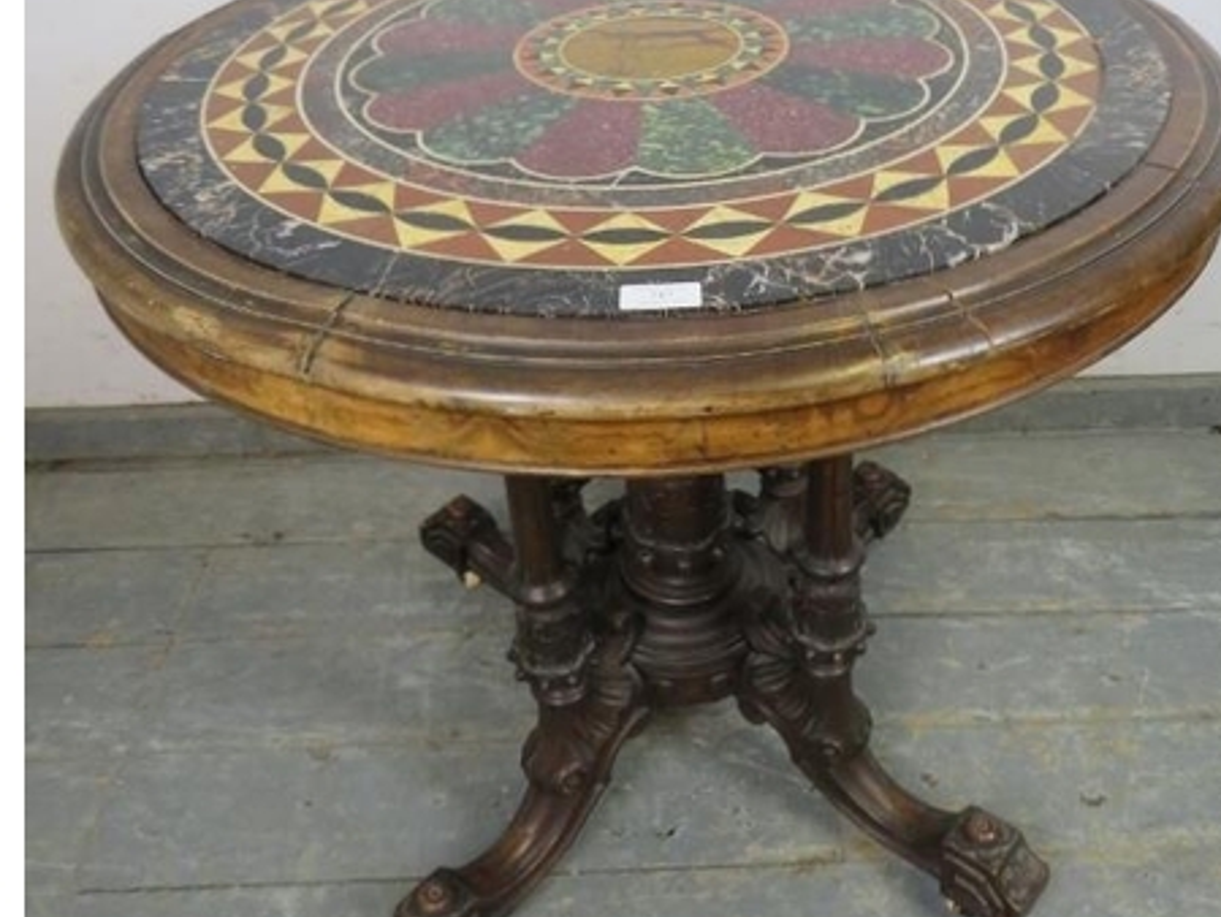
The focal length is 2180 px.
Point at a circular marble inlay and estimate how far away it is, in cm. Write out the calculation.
Location: (652, 109)
Edges: (139, 142), (1165, 85)
Span in pixels = sqrt((1165 - 139)**2 + (142 - 85)**2) = 1028 px
Physical span ~ 57.0 cm
Depth = focal length * physical span / span in pixels = 2180 * 57.0 / 1028 = 120.9 cm
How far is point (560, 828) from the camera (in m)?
1.43
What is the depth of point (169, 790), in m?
1.54
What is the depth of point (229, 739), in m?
1.59
